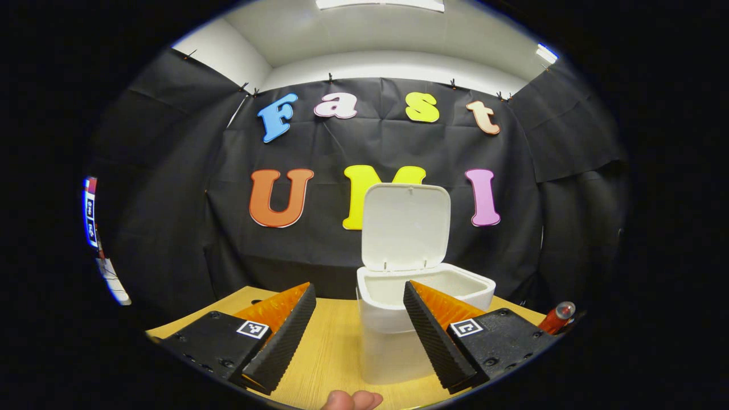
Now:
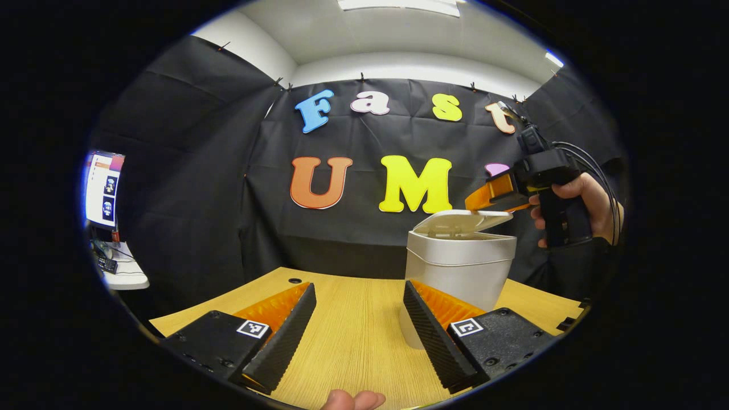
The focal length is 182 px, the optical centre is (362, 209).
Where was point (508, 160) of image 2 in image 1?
[492, 164]
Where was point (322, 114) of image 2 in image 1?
[283, 120]
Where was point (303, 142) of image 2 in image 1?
[263, 153]
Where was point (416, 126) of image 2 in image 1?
[386, 130]
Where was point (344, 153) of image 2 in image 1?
[305, 164]
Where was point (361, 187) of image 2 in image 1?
[323, 202]
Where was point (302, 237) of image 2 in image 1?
[264, 257]
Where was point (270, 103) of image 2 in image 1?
[234, 111]
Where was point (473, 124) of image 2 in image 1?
[452, 126]
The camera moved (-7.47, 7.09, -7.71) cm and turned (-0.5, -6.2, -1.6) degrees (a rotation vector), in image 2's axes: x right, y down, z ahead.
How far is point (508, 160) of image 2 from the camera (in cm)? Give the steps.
In image 1: (492, 164)
Lens distortion: too large to triangulate
Depth by eye ≈ 73.0 cm
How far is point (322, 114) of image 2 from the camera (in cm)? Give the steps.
In image 1: (283, 120)
Lens distortion: too large to triangulate
Depth by eye ≈ 86.4 cm
